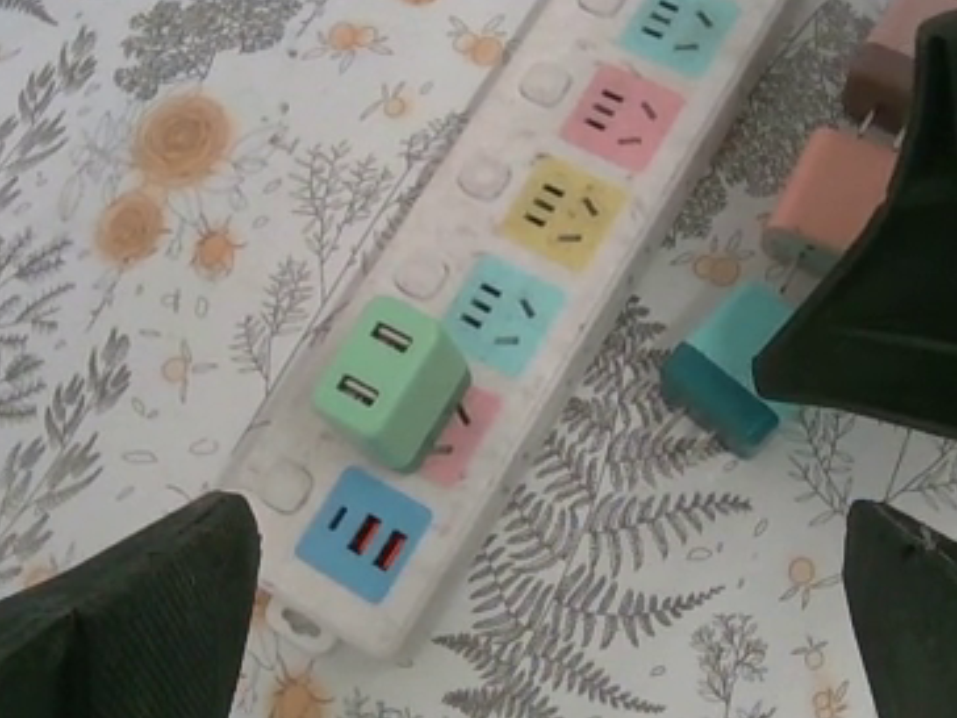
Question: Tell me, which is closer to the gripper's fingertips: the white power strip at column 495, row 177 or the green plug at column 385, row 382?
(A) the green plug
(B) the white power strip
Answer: A

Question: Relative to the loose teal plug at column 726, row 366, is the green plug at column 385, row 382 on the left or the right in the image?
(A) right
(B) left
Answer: B

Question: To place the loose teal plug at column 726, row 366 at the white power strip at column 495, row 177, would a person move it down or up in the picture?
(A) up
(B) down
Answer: A

